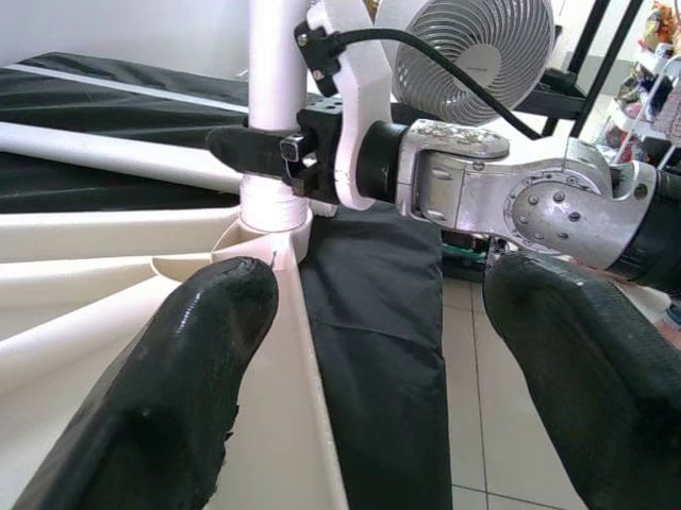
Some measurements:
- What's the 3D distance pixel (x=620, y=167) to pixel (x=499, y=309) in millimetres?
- 173 millimeters.
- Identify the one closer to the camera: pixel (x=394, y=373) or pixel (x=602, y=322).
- Pixel (x=602, y=322).
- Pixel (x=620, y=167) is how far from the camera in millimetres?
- 219 millimeters.
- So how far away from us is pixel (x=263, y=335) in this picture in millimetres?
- 93 millimeters.
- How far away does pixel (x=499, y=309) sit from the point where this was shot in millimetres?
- 94 millimeters.
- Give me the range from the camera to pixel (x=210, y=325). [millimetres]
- 71 millimeters.
